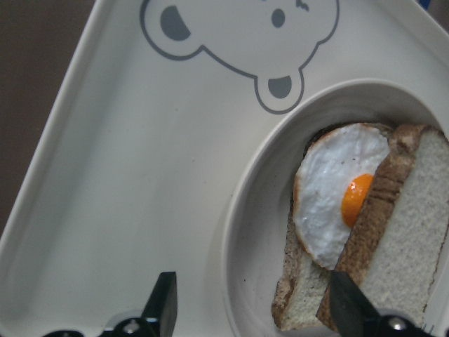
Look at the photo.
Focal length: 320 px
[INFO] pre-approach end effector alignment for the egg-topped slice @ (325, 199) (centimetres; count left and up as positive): (-5.4, 3.1)
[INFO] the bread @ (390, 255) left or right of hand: right
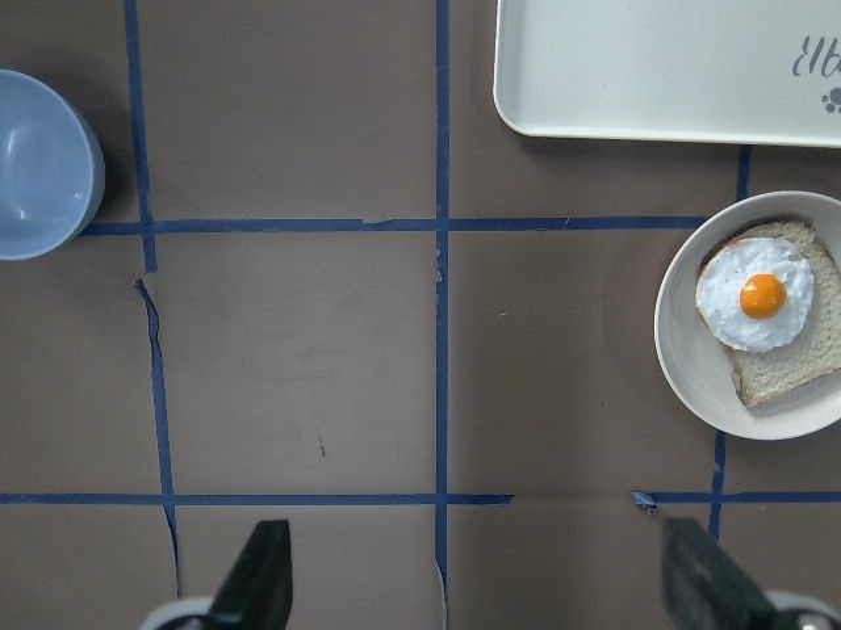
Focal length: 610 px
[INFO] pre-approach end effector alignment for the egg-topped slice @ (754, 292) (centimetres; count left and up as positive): (-24.2, 4.4)
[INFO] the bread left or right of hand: right
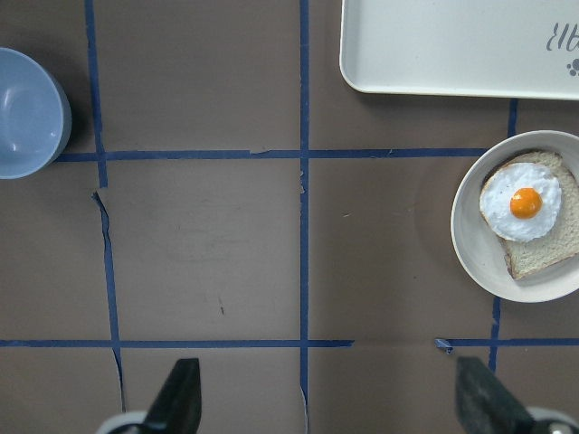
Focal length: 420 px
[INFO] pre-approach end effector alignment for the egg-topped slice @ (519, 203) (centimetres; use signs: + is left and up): (-24.1, 4.1)
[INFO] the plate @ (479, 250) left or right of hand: right
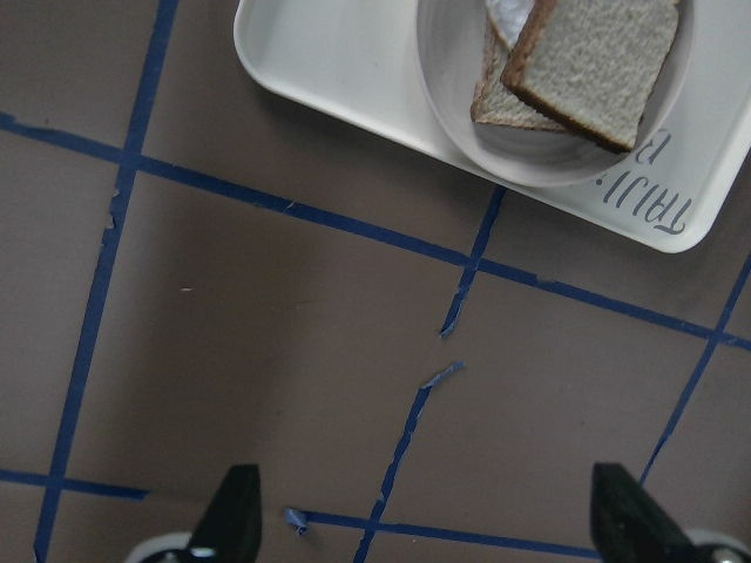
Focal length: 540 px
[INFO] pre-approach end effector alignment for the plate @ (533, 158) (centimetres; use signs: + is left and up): (-9.7, 12.2)
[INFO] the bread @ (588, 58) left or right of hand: right
